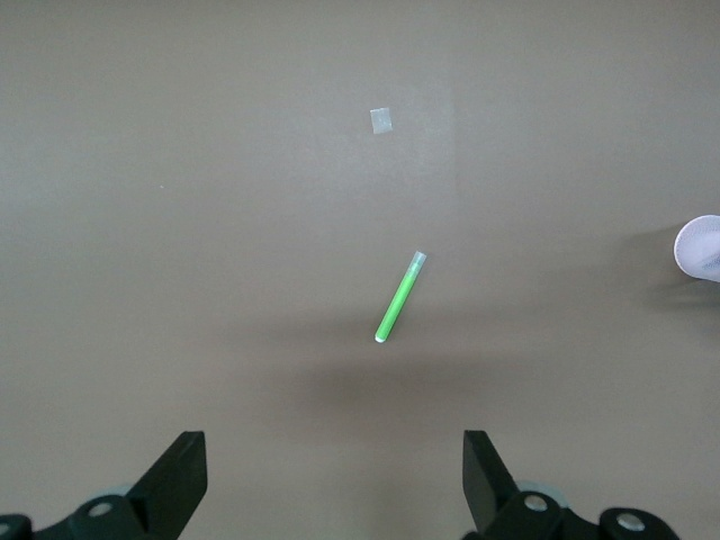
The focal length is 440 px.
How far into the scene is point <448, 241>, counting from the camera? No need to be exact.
I'd estimate 0.57 m.
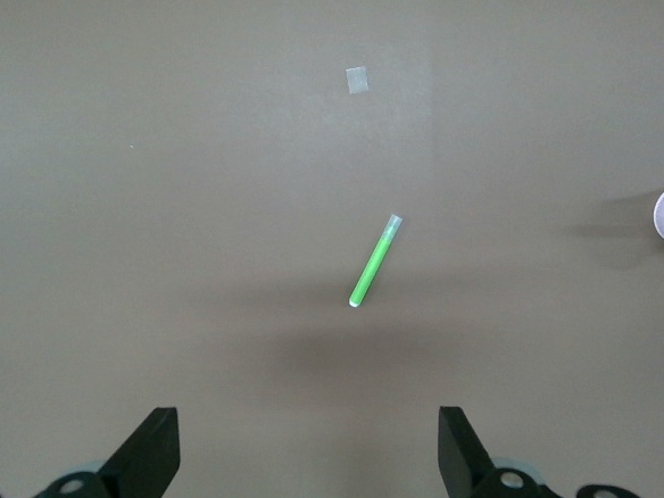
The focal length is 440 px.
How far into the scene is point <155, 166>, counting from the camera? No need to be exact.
I'd estimate 0.57 m.
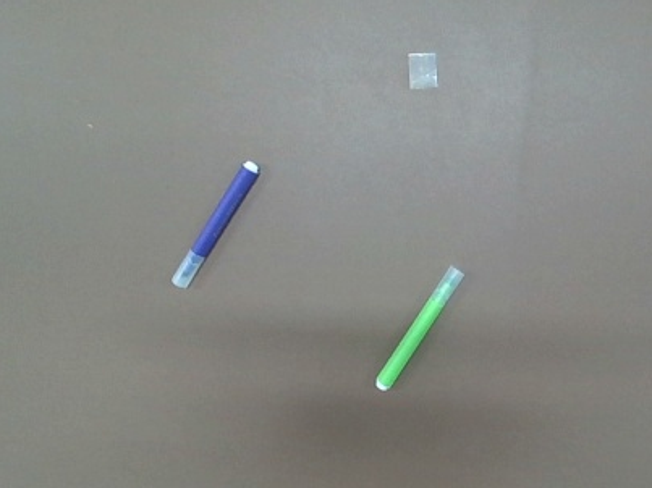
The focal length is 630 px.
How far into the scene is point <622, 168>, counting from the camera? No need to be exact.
I'd estimate 0.53 m.
